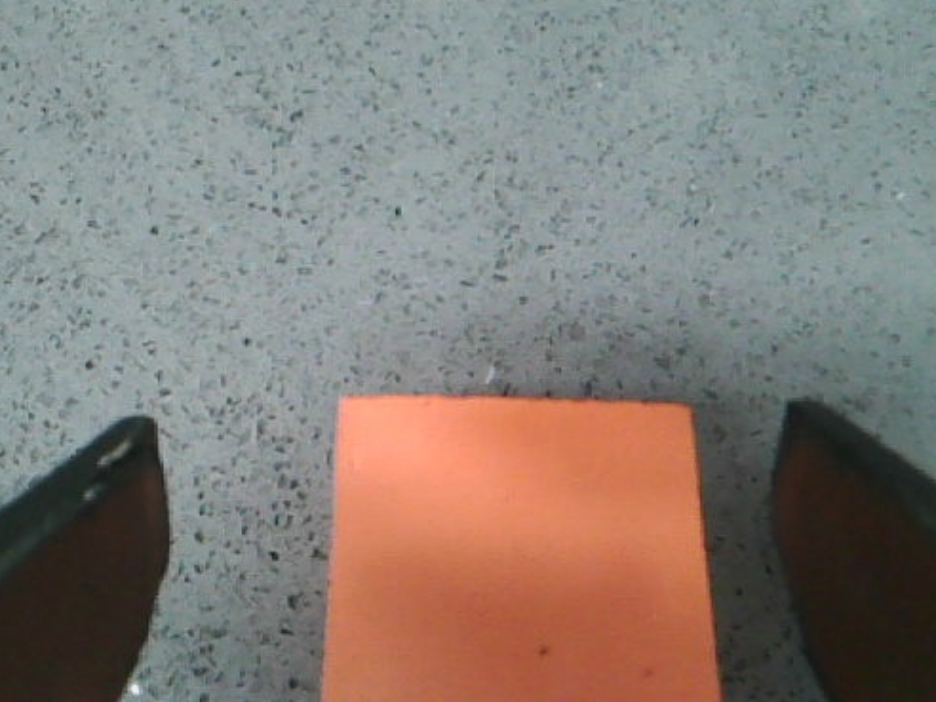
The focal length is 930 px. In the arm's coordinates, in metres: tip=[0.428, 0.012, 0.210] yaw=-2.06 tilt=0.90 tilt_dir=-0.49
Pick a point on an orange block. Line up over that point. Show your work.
Orange block: at (518, 560)
Spot straight below the gripper: (488, 542)
Error right in the image ~ 0.004 m
Error up in the image ~ -0.003 m
Image right, in the arm's axes = (cos(yaw), sin(yaw)) = (cos(-2.06), sin(-2.06)) = (-0.470, -0.883)
Image up, in the arm's axes = (-sin(yaw), cos(yaw)) = (0.883, -0.470)
Move = error right * image right + error up * image up = 0.004 * (-0.470, -0.883) + (-0.003) * (0.883, -0.470) = (-0.005, -0.002) m
Goal = tip + move = (0.428, 0.012) + (-0.005, -0.002) = (0.423, 0.010) m
Distance to move = sqrt((-0.005)**2 + (-0.002)**2) = 0.005 m
Lined up before moving (within 0.02 m)? 0.005 < 0.02, so yes
